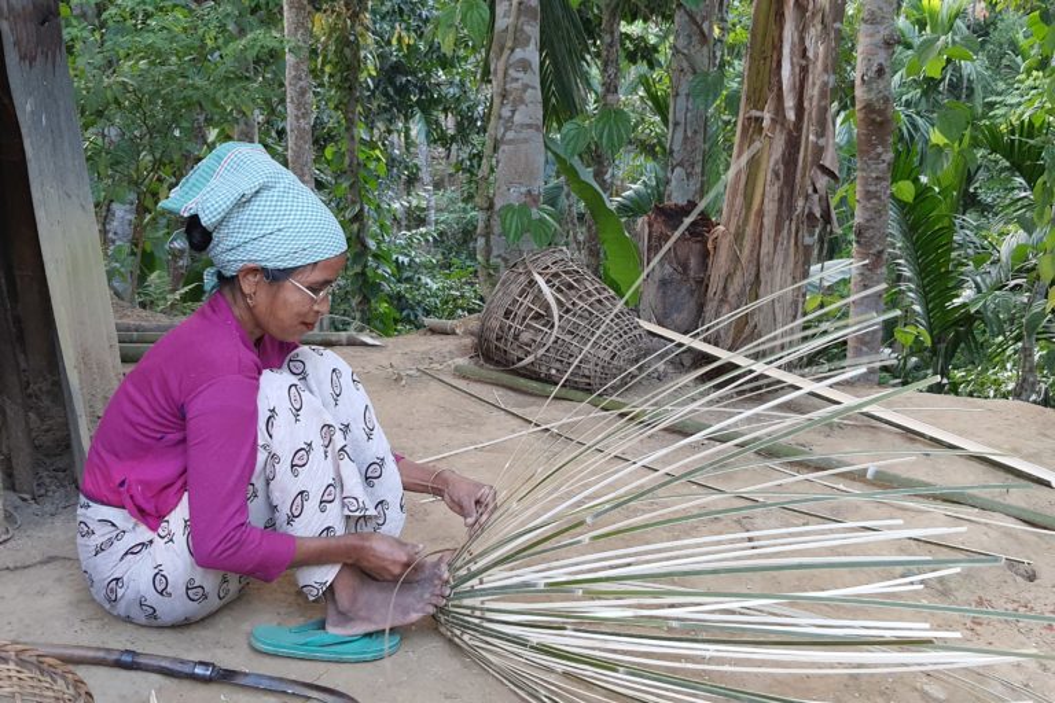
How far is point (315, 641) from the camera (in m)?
1.677
